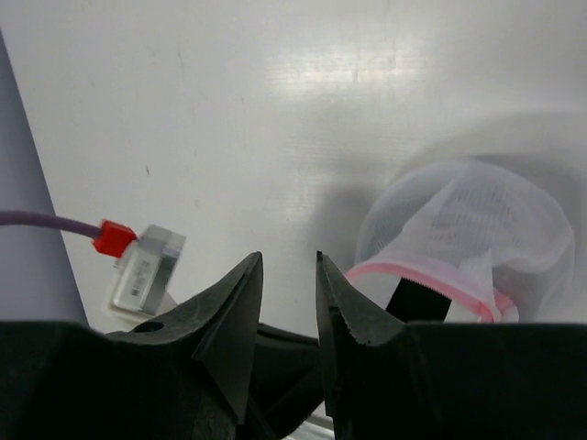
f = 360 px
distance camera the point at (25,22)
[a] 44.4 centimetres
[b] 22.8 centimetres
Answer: a
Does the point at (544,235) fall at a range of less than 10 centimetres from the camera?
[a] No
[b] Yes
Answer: a
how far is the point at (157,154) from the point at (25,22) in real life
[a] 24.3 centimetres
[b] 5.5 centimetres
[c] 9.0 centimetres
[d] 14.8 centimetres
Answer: a
